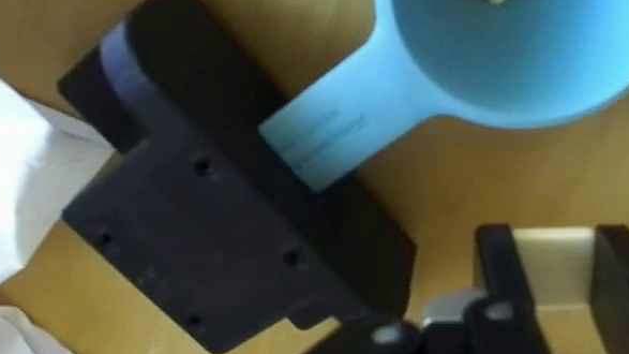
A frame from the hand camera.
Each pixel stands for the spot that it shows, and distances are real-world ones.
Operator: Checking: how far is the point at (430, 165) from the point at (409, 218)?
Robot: 2 cm
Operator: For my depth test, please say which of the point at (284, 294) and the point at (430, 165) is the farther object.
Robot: the point at (430, 165)
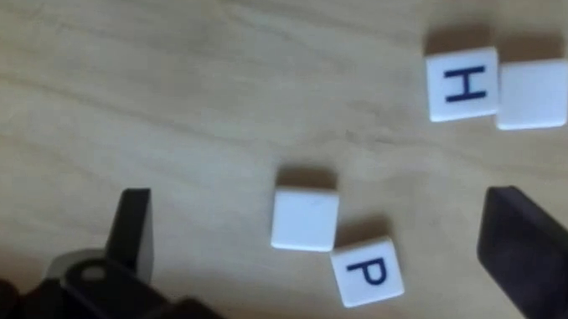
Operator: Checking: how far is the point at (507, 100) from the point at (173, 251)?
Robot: 10 cm
